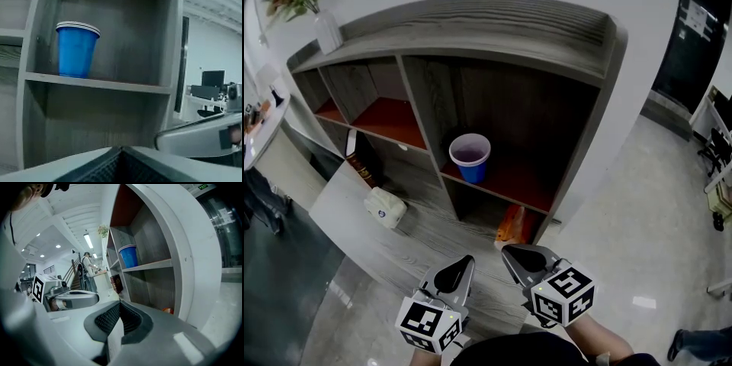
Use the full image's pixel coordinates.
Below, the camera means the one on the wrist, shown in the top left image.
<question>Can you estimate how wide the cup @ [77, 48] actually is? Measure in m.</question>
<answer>Approximately 0.06m</answer>
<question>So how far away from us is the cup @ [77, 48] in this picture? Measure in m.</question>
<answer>Approximately 0.22m</answer>
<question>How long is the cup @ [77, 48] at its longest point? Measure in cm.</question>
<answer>Approximately 8cm</answer>
